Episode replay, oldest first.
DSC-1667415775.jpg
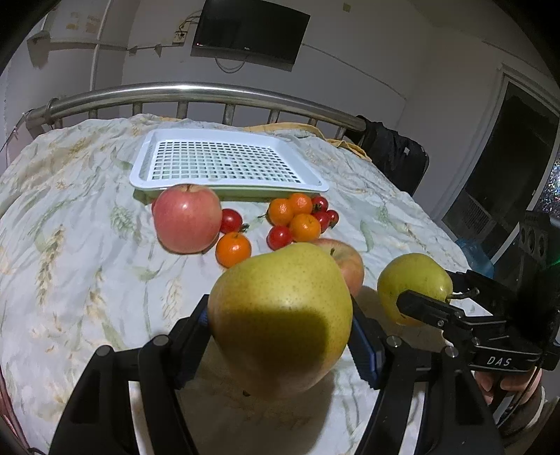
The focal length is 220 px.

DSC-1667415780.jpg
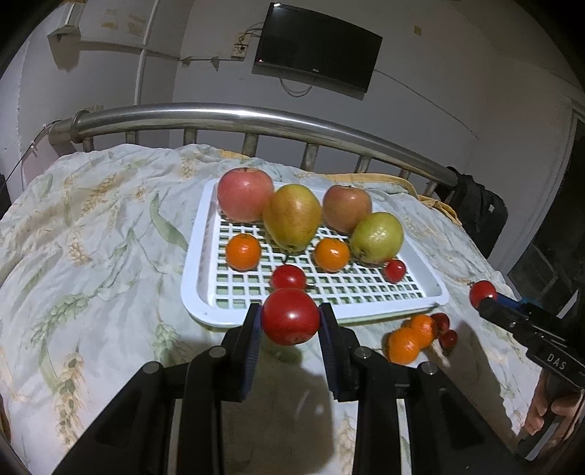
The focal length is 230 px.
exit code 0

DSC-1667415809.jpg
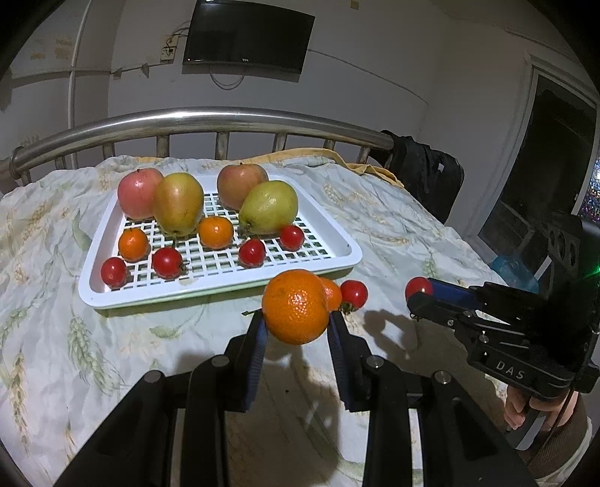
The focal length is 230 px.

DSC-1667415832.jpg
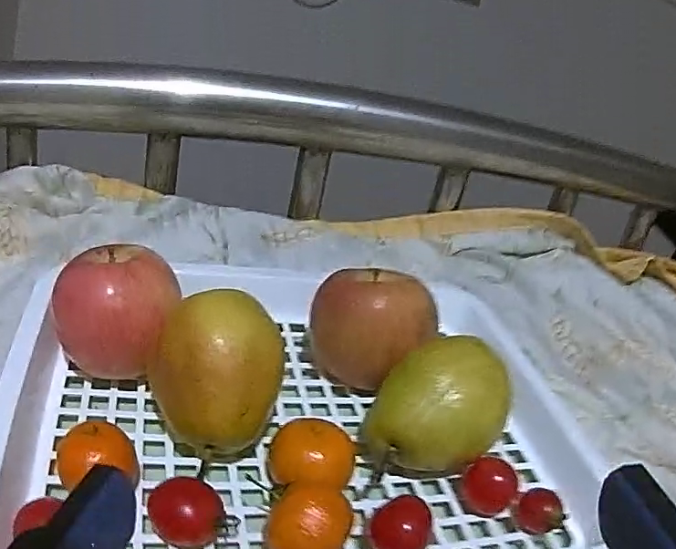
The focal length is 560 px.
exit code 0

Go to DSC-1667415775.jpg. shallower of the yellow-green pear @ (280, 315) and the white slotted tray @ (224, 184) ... The yellow-green pear
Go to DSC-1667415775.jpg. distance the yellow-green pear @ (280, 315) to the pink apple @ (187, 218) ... 0.147 m
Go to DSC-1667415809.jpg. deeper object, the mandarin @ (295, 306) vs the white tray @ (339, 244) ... The white tray
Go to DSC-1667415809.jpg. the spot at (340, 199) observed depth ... 0.442 m
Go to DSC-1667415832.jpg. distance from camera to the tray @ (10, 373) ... 0.248 m
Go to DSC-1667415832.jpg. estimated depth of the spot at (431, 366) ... 0.272 m
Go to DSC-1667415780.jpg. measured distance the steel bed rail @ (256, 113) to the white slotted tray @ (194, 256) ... 0.349 m
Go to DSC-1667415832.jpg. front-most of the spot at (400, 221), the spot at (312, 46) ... The spot at (400, 221)
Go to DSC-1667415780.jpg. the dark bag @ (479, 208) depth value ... 0.610 m
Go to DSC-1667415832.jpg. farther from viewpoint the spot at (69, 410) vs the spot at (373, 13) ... The spot at (373, 13)
